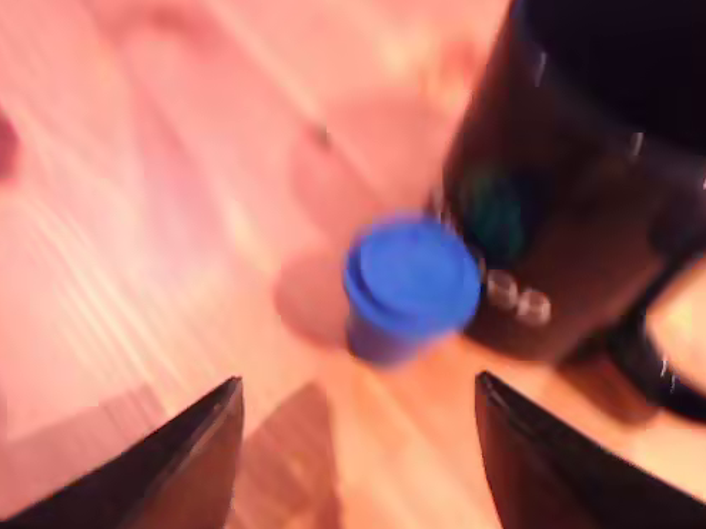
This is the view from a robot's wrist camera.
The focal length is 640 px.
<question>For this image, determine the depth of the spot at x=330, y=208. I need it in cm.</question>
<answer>About 22.8 centimeters.</answer>
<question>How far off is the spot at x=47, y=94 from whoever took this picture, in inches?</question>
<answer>About 9.2 inches.</answer>
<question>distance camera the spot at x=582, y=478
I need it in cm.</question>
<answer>About 8.6 centimeters.</answer>
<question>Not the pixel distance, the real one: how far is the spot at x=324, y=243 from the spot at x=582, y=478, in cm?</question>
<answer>About 14.3 centimeters.</answer>
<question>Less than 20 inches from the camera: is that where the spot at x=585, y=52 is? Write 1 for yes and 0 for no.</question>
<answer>1</answer>
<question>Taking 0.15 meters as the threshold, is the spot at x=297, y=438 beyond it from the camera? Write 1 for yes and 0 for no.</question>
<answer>1</answer>
